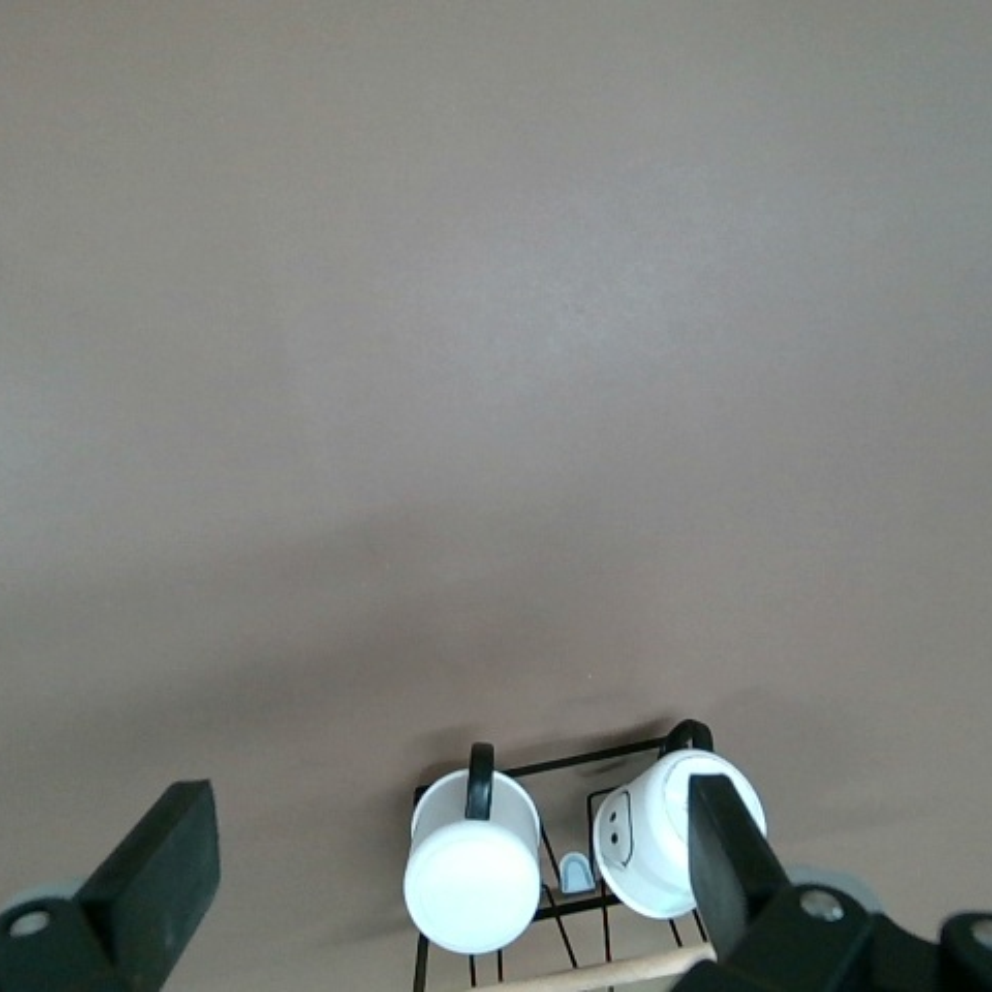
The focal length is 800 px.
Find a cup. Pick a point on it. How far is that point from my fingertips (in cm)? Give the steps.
Where the fingertips would meet: pixel (454, 790), depth ~ 16.4 cm
Cup: pixel (472, 869), depth ~ 49.2 cm
Ahead = object depth - fingertip depth = 49.2 - 16.4 = 32.8 cm
Right of the fingertips ~ -1.1 cm
Down from the fingertips ~ 16.9 cm
Straight-line distance = sqrt(ahead**2 + right**2 + down**2) = sqrt(32.8**2 + (-1.1)**2 + 16.9**2) = 36.9 cm
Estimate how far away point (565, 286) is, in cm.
60.4
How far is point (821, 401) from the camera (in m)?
0.623
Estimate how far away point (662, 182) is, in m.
0.596
